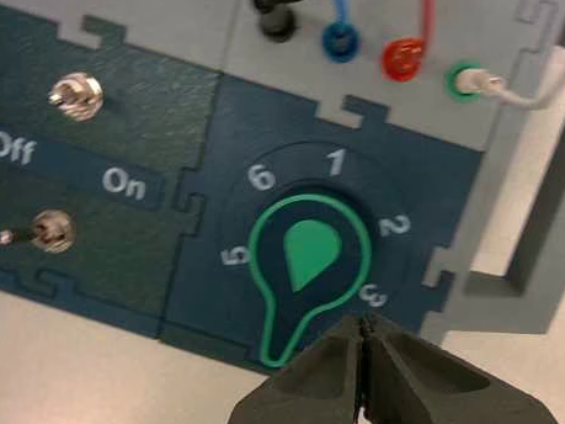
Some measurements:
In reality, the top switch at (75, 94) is 1.7 cm wide.
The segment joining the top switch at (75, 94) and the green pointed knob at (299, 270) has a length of 10.5 cm.
